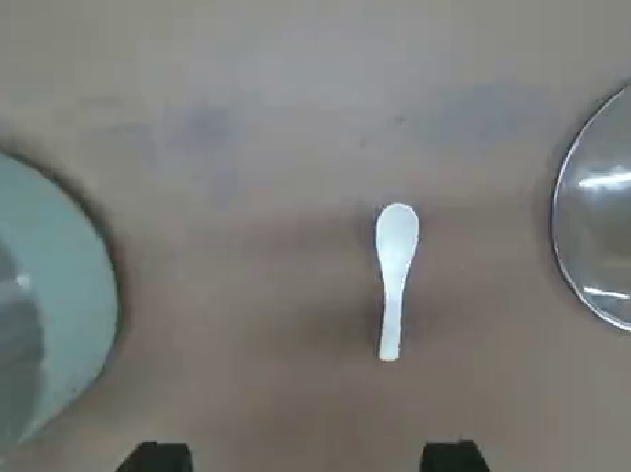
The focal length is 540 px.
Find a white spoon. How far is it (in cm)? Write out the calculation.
Pixel: (397, 237)
Edges: (396, 204), (396, 359)
Apparent size = 359 - 204 = 155 px
True size ≈ 14.0 cm
Depth = focal length · true size / apparent size = 540 · 14.0 / 155 = 48.8 cm
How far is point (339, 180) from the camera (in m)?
0.448
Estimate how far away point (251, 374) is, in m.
0.494
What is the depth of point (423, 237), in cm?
46.1
